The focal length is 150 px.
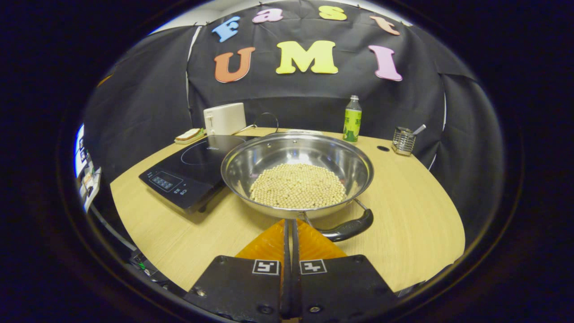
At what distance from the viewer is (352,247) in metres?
0.159

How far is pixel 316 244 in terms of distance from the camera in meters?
0.097

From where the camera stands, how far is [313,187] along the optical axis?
0.909ft

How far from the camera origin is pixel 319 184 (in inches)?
11.22

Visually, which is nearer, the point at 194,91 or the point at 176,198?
the point at 176,198

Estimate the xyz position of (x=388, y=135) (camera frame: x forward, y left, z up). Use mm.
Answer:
(696, -600, 199)

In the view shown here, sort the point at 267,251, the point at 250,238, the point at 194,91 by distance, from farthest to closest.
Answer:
the point at 194,91 > the point at 250,238 > the point at 267,251

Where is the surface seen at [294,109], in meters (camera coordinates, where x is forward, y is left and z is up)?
(0.783, -0.038, 0.369)

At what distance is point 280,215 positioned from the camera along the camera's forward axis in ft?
0.533

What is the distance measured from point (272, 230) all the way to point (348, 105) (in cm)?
52.6

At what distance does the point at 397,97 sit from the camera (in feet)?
1.834

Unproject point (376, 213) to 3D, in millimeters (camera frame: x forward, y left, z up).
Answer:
(213, -160, -99)

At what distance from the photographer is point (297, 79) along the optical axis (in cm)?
69.8

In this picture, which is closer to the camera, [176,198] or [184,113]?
[176,198]

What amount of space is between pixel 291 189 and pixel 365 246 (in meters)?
0.179

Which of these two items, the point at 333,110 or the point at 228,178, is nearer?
the point at 228,178

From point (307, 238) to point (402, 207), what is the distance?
23.9 centimetres

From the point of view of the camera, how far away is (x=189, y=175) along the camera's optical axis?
0.829 feet

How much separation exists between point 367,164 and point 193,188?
319mm

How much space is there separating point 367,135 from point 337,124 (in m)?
0.199

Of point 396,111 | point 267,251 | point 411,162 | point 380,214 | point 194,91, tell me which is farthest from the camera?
point 194,91

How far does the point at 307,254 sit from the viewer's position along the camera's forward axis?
0.085 m

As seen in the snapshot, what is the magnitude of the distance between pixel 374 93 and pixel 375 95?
11 mm
